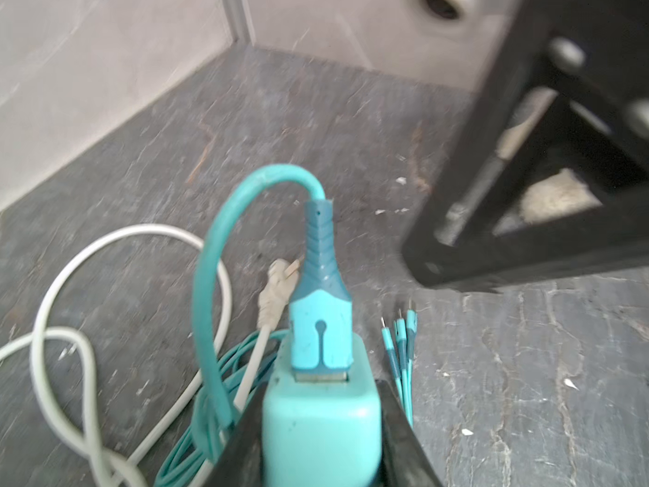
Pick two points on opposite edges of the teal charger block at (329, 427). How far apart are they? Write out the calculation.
Actual size ≈ 2.5 cm
Opposite edges: (262, 427), (381, 427)
Size in the image = 381 - 262 = 119 px
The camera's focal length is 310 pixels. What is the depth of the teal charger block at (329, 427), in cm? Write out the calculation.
Depth = focal length · actual size / size in the image = 310 · 2.5 / 119 = 6.5 cm
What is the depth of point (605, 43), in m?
0.063
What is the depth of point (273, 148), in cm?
37.8
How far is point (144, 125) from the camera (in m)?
0.429
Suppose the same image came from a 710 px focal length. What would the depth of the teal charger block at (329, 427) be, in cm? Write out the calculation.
Depth = focal length · actual size / size in the image = 710 · 2.5 / 119 = 14.9 cm
